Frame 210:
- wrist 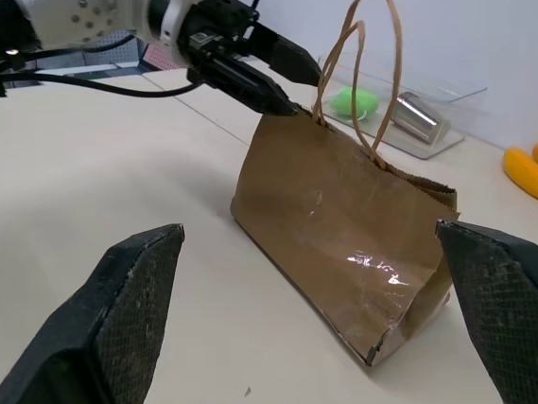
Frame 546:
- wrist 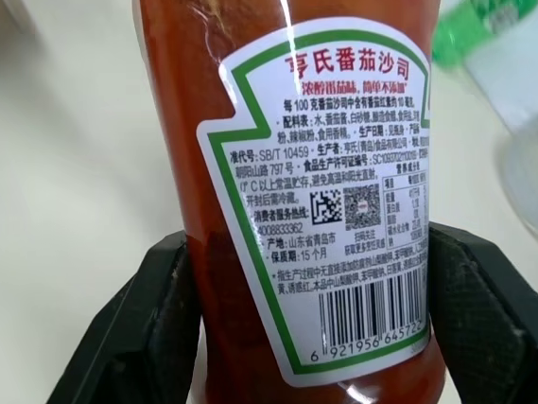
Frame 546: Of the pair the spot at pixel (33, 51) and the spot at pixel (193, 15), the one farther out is the spot at pixel (33, 51).
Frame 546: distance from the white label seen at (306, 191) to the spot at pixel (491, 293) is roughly 3.6 centimetres
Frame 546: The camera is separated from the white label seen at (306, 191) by 6.5 centimetres.
